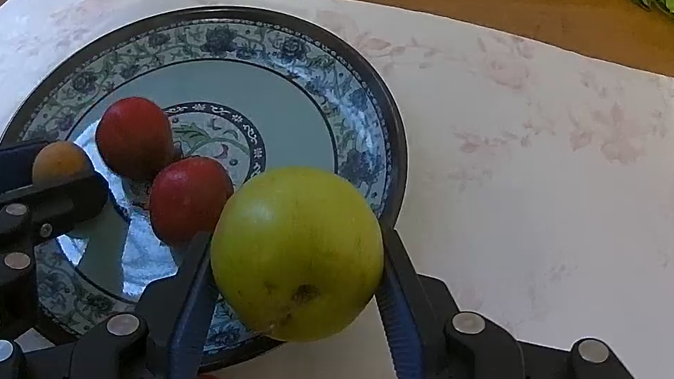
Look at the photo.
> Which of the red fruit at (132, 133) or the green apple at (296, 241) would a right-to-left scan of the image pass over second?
the red fruit
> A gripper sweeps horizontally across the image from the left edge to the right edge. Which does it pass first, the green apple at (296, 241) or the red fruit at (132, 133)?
the red fruit
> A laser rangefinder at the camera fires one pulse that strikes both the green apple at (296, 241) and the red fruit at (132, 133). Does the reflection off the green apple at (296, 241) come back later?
no
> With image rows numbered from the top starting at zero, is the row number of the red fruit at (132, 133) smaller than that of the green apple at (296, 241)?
yes
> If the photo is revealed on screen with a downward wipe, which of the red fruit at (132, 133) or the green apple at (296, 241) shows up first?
the red fruit
